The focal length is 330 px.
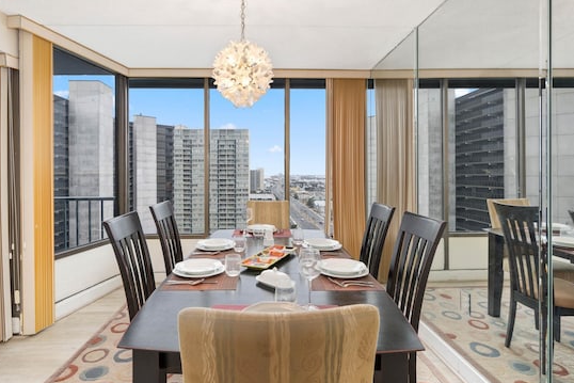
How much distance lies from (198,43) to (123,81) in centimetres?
132

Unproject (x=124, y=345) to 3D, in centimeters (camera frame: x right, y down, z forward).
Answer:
(-49, 47, 99)

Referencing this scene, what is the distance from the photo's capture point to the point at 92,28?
2.77 meters

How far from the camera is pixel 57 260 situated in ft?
9.58

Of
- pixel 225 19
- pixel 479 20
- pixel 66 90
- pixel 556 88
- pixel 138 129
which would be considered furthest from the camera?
pixel 138 129

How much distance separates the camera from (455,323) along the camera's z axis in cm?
238

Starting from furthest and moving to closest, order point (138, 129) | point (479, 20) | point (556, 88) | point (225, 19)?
point (138, 129)
point (225, 19)
point (479, 20)
point (556, 88)

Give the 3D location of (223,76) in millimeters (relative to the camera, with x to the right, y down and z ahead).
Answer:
(-424, -763, 2192)

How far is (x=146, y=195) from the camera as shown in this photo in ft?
13.5

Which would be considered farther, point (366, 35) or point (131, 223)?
point (366, 35)

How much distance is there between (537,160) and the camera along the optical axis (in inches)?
65.9

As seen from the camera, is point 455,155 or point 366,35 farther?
point 366,35

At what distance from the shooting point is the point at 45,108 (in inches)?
108

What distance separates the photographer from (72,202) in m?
3.40

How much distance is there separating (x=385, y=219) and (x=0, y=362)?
9.32 ft

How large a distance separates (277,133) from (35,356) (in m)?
3.17

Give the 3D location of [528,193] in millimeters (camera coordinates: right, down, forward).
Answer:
(1207, 11, 1720)

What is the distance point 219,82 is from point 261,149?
2.01 m

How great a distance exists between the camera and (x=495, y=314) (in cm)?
197

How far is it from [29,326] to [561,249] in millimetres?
3571

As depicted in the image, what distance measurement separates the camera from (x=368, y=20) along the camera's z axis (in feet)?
8.95

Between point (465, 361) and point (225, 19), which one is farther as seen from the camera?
point (225, 19)

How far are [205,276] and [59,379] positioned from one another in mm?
1340
